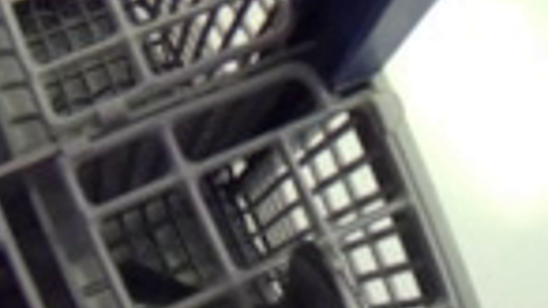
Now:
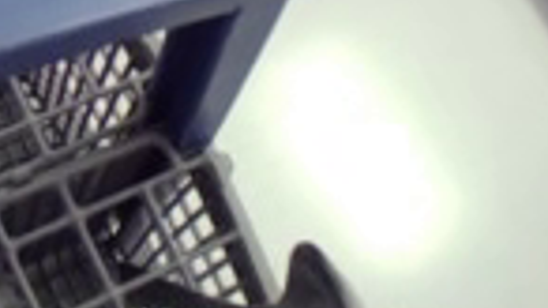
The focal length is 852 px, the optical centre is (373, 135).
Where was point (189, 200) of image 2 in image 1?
[343, 149]
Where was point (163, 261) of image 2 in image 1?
[304, 231]
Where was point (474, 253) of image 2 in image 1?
out of view
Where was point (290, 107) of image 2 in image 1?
[457, 34]
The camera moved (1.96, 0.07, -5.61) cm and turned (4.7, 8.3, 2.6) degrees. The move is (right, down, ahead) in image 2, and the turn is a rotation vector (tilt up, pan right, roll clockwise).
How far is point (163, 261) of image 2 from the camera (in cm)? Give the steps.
Same point in image 1: (304, 231)
Lens distortion: too large to triangulate
Depth by eye ≈ 19.8 cm
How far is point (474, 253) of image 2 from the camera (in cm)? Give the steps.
Same point in image 1: out of view, so can't triangulate
Depth by eye ≈ 37.0 cm
